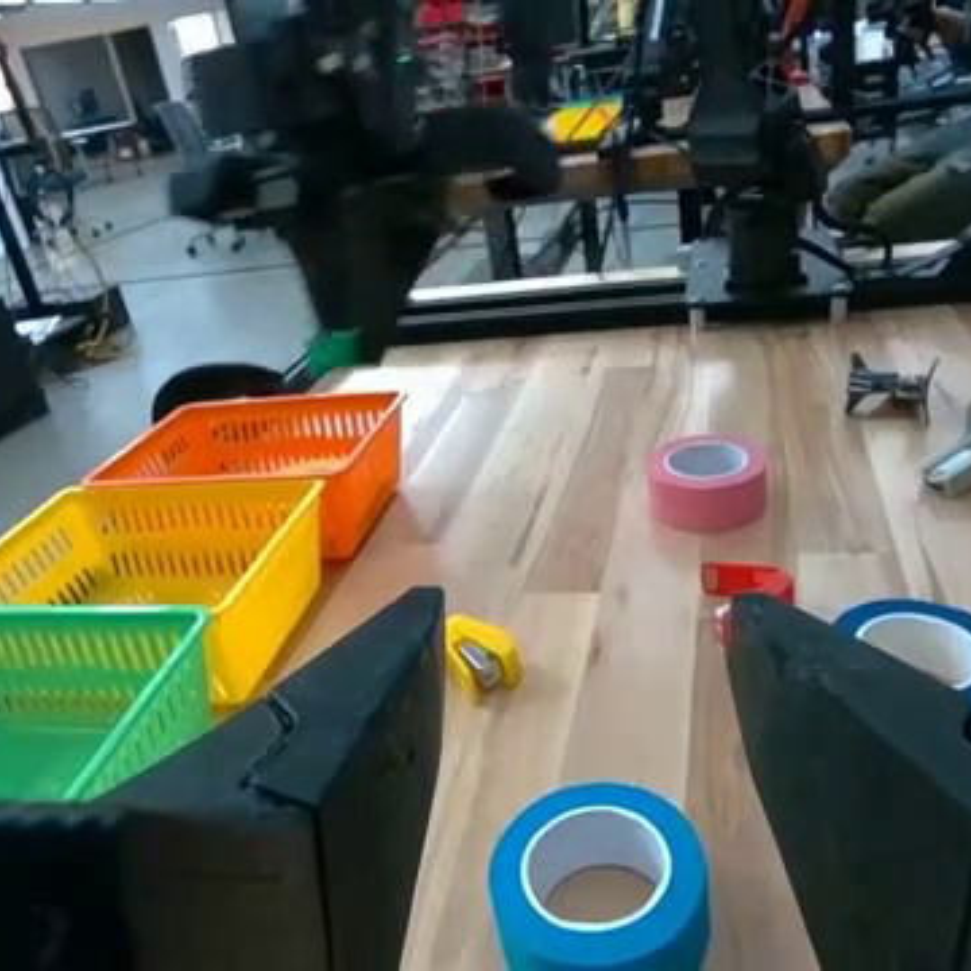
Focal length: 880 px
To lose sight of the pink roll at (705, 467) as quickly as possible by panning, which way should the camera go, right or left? left
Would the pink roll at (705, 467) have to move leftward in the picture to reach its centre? yes
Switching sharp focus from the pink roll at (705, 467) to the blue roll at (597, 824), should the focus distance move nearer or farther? nearer
